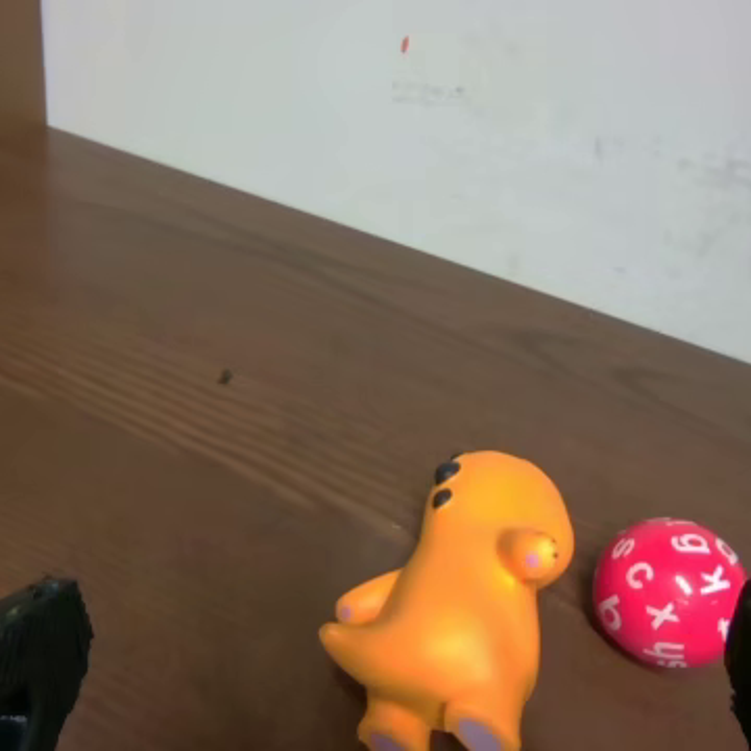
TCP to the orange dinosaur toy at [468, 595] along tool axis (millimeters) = 106
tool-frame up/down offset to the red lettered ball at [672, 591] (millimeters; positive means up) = -131
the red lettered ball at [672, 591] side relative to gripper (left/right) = right
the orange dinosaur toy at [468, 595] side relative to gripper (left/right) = right
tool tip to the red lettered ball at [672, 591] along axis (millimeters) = 142
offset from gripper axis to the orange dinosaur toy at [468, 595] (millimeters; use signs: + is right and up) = [25, -98]
